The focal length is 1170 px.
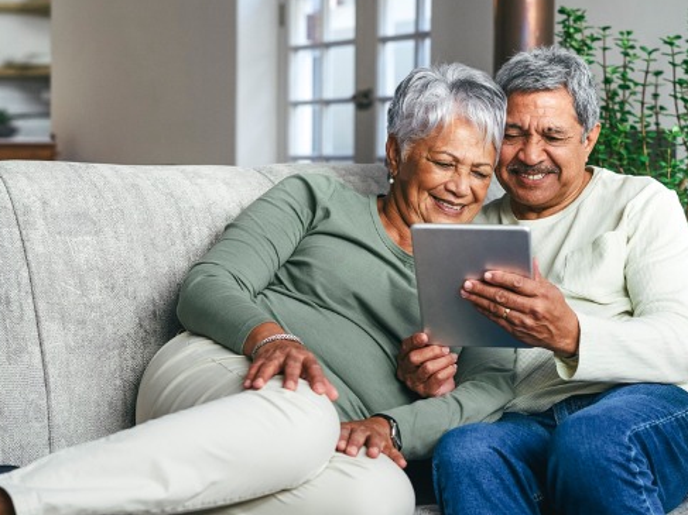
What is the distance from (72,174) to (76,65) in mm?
4409

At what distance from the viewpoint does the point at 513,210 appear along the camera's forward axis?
2309mm

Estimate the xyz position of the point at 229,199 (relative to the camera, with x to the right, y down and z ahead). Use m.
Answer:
(-0.22, -0.11, 2.29)

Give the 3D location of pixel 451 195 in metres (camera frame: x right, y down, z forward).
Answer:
(0.19, -0.11, 2.11)

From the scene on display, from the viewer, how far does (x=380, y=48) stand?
4645 mm

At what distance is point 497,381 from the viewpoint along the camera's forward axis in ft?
6.70

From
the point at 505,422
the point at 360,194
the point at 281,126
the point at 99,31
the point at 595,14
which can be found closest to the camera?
the point at 505,422

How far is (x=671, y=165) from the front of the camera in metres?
2.79

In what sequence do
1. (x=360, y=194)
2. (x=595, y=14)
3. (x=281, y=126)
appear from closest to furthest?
(x=360, y=194) → (x=595, y=14) → (x=281, y=126)

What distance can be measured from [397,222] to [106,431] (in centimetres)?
64

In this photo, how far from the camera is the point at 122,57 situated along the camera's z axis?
589 cm

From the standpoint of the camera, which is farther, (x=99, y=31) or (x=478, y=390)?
(x=99, y=31)

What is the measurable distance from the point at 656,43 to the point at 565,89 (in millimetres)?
1277

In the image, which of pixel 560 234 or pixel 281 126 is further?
pixel 281 126

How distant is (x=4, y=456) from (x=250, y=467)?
1.78ft

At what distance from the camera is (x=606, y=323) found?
190 centimetres

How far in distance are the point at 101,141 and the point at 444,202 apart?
4.32m

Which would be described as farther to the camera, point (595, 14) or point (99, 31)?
point (99, 31)

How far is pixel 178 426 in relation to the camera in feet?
4.99

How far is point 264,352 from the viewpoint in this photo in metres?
1.79

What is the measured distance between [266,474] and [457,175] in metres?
0.76

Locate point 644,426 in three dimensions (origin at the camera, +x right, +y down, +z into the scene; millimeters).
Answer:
(465, 262, 1793)

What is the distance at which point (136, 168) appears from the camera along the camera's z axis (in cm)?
226
